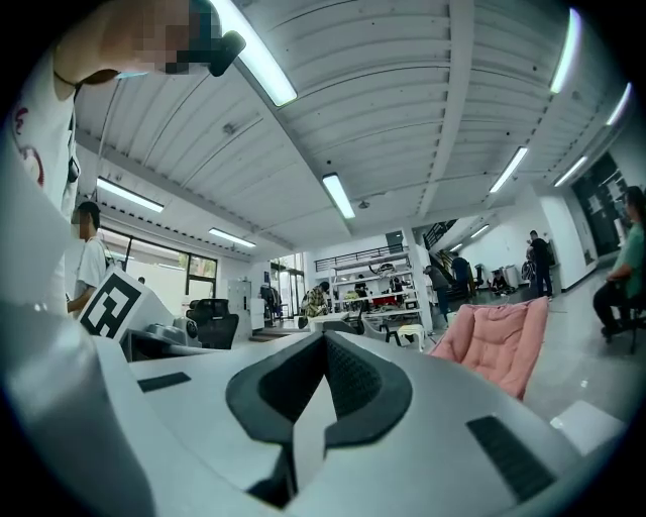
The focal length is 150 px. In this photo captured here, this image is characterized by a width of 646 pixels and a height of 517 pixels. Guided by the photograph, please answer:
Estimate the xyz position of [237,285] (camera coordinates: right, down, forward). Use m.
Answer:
(-2.663, 0.909, 4.203)

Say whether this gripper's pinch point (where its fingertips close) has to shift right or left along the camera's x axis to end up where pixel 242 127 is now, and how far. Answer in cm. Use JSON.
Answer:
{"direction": "left", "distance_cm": 91.2}

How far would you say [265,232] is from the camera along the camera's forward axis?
3.764m

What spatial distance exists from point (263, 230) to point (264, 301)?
2.634m

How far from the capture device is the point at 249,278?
4.808 metres

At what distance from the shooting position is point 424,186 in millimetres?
2524

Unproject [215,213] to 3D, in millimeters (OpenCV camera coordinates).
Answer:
(-2073, -789, 2453)

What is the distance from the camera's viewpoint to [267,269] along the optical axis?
16.366 feet

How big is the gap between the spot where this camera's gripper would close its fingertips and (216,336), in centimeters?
154.7

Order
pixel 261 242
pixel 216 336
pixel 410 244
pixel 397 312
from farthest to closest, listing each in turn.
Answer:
1. pixel 261 242
2. pixel 410 244
3. pixel 397 312
4. pixel 216 336

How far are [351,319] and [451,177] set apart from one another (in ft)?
11.466

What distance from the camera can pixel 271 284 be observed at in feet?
16.078

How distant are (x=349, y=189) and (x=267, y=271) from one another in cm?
378.5

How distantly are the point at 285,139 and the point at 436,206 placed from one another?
12.251 ft

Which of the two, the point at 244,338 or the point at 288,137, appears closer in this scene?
the point at 288,137

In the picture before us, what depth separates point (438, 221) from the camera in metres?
3.401

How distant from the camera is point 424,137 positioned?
5.041 feet

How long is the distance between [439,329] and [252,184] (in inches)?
183.24

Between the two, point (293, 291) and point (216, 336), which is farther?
point (293, 291)

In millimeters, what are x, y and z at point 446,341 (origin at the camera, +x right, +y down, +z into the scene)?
(791, 565, 757)

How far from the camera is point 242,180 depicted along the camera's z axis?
2.032 m

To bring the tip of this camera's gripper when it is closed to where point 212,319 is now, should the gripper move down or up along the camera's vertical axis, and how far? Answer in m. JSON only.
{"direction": "down", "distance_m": 0.507}

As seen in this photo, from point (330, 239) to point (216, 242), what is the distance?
134.49 inches

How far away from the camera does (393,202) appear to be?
307.2cm

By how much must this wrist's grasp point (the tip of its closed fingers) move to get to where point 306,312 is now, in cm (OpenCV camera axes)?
(-39.2, 114.2, 294.4)

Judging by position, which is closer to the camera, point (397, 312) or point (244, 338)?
point (397, 312)

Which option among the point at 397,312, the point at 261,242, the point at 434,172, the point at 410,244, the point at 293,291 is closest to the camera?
the point at 434,172
